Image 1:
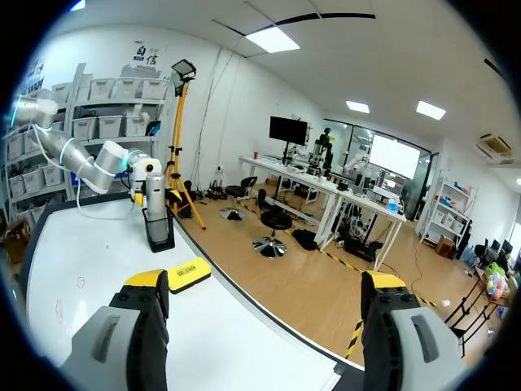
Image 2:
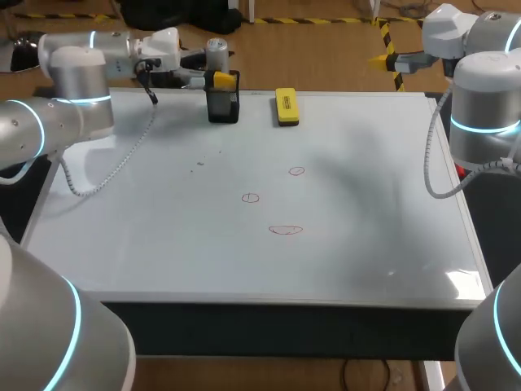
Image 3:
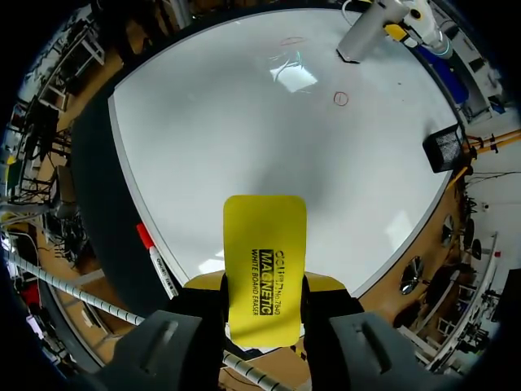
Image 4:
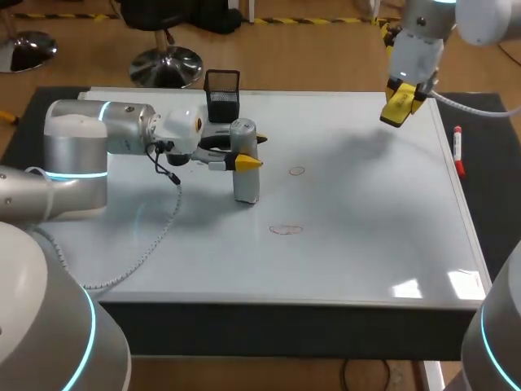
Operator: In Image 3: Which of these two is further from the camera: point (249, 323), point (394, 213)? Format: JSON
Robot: {"result": "point (394, 213)"}
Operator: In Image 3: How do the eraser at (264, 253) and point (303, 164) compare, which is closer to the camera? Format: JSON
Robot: {"result": "eraser at (264, 253)"}
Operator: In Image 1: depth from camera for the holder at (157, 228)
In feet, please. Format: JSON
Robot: {"result_ft": 1.2}
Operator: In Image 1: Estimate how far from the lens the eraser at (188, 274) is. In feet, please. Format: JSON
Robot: {"result_ft": 1.0}
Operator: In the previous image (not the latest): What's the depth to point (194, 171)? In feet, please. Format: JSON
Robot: {"result_ft": 0.7}
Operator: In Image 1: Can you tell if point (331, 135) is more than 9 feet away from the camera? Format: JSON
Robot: {"result": true}
